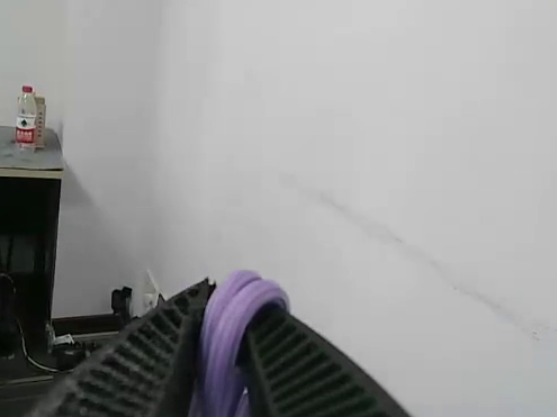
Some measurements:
The distance from the bottle at [27, 116] to pixel [430, 152] is 164 cm.
The distance from the camera to the bottle at [27, 116] is 182 cm.
The white wall at [409, 105] is at a depth of 65 cm.
Relative to the camera, pixel [179, 128] sits at a depth of 152 cm.
The straight-line distance between the white wall at [409, 105] and pixel [179, 128] is 99 cm.
A string stretched from pixel [245, 38] to pixel [77, 272] would measure 130 cm.
Relative to the camera, pixel [430, 152] sits at a depth of 62 cm.
